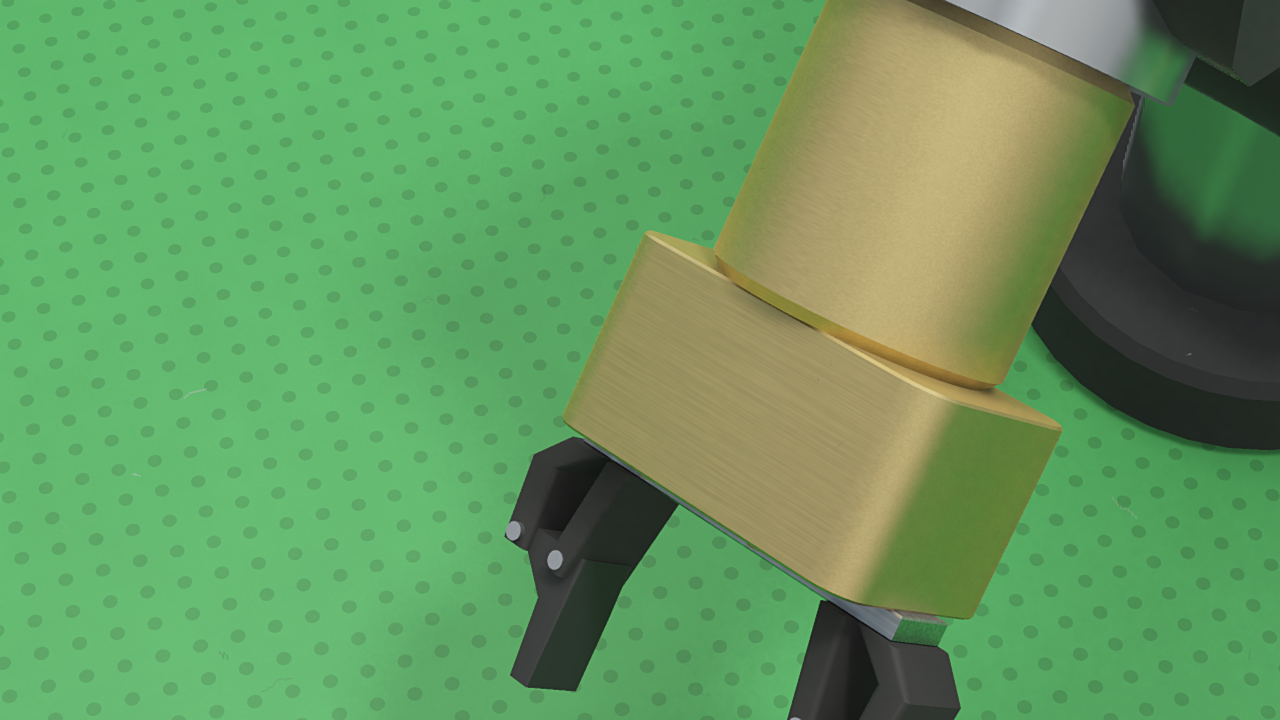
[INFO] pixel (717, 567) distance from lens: 76.9 centimeters
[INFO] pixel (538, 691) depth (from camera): 74.4 centimeters
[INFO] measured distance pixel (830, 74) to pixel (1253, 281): 27.8 centimeters
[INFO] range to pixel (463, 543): 77.2 centimeters
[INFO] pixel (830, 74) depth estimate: 53.6 centimeters
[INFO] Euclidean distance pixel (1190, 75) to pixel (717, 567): 20.1 centimeters
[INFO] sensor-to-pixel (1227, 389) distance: 77.0 centimeters
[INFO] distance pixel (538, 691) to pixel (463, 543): 5.5 centimeters
